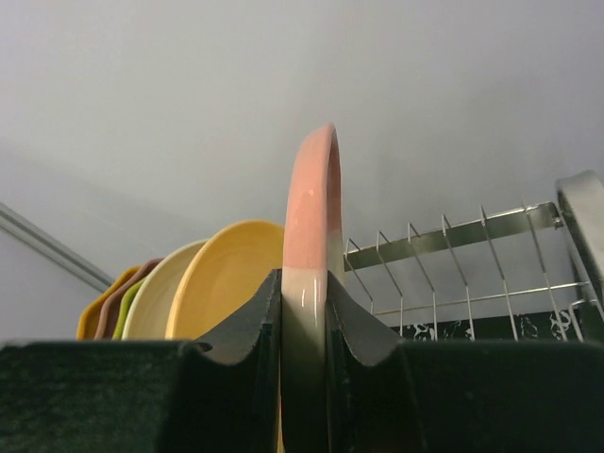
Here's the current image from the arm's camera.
From the look of it, pixel <491, 59> is 318mm from the camera.
The direct distance between pixel <123, 149> and pixel <119, 176> works out to 57mm.
Pixel <522, 336> and pixel <123, 149> differ in depth, and the closer of them is pixel <123, 149>.
